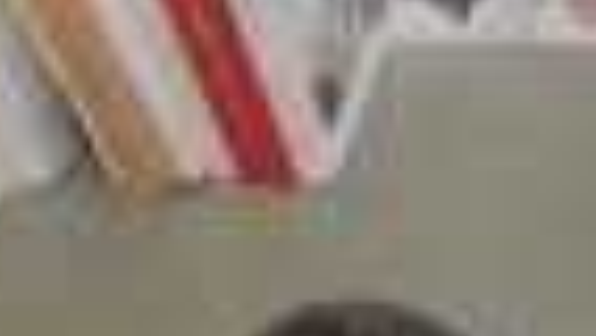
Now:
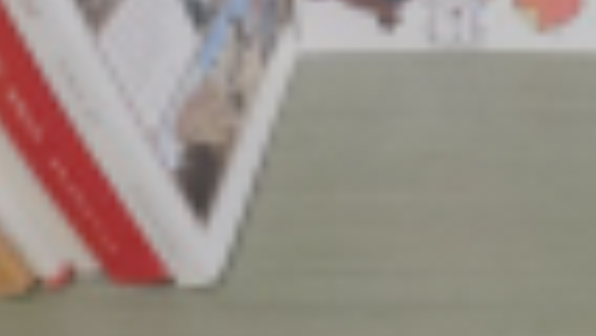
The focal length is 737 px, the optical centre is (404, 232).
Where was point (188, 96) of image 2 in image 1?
[320, 39]
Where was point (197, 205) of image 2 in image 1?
[325, 116]
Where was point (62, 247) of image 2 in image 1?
[206, 151]
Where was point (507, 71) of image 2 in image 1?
[557, 56]
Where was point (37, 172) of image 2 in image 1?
[201, 79]
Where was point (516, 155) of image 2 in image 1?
[566, 108]
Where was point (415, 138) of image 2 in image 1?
[486, 97]
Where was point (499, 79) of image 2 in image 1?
[551, 61]
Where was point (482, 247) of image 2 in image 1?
[543, 164]
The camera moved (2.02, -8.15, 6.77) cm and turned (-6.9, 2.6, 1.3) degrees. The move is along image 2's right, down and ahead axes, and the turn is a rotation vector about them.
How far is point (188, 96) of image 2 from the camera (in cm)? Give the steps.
Match in image 1: (320, 39)
Lens distortion: too large to triangulate
Depth by eye: about 25.9 cm
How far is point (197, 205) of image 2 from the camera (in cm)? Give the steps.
Match in image 1: (325, 116)
Lens distortion: too large to triangulate
Depth by eye: about 25.5 cm
